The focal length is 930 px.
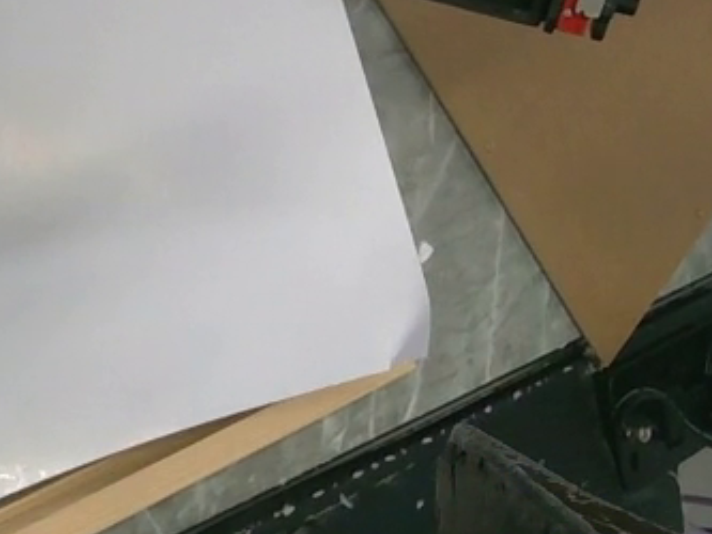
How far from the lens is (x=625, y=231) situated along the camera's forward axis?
522 mm

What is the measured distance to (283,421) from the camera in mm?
372

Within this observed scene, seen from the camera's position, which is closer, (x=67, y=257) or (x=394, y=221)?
(x=67, y=257)

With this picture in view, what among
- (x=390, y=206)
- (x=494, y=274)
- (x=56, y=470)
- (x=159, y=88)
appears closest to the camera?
(x=56, y=470)

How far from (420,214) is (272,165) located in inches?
3.27

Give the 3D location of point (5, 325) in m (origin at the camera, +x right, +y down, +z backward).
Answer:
(-0.124, 0.021, -0.313)

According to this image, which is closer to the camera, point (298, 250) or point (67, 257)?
point (67, 257)

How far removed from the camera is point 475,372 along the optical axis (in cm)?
45.8

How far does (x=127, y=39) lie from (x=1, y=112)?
0.058m

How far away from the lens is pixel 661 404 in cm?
52.5

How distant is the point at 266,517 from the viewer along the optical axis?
38.4 cm

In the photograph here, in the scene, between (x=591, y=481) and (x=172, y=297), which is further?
(x=591, y=481)

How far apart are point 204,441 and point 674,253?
316mm

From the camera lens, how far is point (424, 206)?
0.437m

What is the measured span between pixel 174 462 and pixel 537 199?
237mm

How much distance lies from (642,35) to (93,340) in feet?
1.146

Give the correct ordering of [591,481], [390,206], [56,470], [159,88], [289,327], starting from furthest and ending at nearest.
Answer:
[591,481]
[390,206]
[289,327]
[159,88]
[56,470]

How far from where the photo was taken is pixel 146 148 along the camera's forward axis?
34.9cm

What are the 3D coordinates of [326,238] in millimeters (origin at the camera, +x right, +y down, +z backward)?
(-14, -12, -402)

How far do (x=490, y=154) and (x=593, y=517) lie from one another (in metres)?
0.366

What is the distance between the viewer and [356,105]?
412 millimetres

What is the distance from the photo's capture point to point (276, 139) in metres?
0.386

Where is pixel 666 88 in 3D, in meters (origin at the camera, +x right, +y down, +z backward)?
(0.165, -0.096, -0.543)
